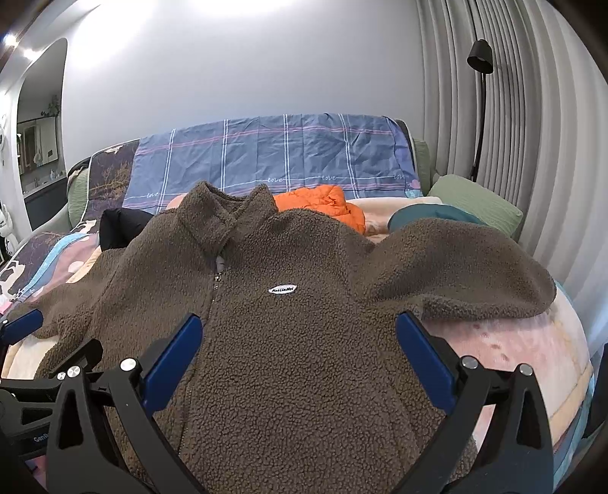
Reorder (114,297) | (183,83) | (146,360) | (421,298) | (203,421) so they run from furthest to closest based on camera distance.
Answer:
(183,83) → (114,297) → (421,298) → (203,421) → (146,360)

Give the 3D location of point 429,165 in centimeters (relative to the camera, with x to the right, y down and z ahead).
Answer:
(76.0, -49.3, 117.6)

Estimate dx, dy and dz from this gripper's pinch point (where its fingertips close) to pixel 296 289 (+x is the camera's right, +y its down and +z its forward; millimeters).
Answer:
(-8, 23, 208)

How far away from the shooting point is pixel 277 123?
3.466ft

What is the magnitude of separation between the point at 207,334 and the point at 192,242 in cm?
17.5

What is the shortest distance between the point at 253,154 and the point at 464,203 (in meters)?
0.980

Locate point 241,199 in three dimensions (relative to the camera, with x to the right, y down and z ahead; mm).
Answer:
(-125, -103, 476)

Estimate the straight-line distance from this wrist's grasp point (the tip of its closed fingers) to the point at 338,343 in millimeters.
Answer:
147

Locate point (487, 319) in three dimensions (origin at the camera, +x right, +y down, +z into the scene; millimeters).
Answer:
(257, 98, 235)

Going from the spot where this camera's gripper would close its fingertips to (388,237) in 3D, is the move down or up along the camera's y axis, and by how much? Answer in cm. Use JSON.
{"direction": "up", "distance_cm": 5.5}

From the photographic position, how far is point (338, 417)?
0.165 meters

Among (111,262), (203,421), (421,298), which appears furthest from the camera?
(111,262)

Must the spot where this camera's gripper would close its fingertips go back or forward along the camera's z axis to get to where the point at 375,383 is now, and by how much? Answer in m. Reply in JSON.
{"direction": "forward", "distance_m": 0.065}

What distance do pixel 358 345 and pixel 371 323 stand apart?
3.6 cm

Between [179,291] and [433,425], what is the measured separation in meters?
0.379

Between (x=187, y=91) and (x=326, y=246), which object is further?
(x=187, y=91)

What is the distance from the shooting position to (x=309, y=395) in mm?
196

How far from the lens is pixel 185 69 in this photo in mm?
950

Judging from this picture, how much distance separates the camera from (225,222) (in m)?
0.385

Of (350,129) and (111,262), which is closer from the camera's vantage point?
(111,262)

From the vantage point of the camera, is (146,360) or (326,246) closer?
(146,360)

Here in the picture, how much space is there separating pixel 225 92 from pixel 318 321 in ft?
4.302

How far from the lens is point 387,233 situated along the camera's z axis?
0.653 m

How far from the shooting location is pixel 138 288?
0.316 m

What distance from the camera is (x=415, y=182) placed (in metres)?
1.039

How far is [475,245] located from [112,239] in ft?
2.299

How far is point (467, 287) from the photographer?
29.0 cm
